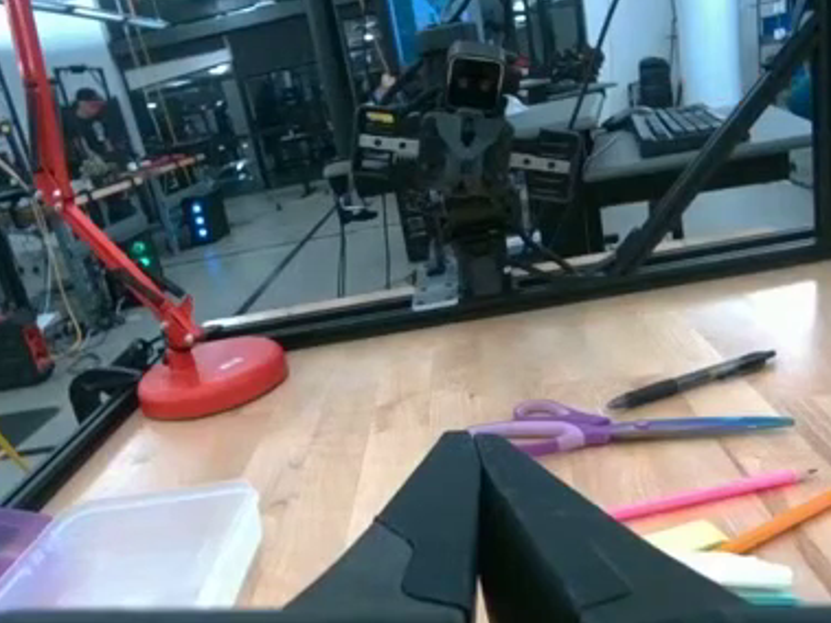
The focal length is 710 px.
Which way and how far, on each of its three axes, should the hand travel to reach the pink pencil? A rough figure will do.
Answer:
Move the gripper 18 centimetres right, 15 centimetres down and 25 centimetres forward.
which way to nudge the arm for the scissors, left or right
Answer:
Looks like right.
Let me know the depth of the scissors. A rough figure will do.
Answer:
Maybe 49 centimetres.
